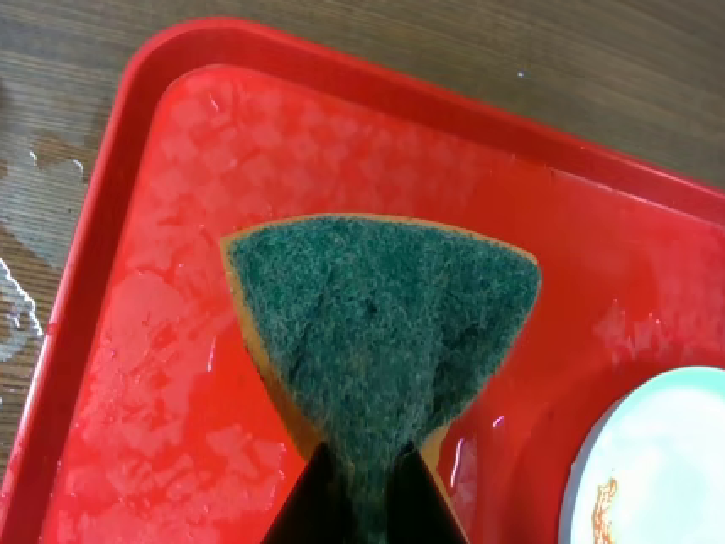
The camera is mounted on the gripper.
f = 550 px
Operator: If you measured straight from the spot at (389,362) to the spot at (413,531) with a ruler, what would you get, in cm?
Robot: 3.1 cm
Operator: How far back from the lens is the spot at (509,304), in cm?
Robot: 10.0 cm
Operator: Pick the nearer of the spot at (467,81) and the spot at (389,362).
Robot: the spot at (389,362)
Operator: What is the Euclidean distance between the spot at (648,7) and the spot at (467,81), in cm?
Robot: 16.9 cm
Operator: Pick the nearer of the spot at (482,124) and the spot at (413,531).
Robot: the spot at (413,531)
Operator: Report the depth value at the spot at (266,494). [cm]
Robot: 21.7 cm
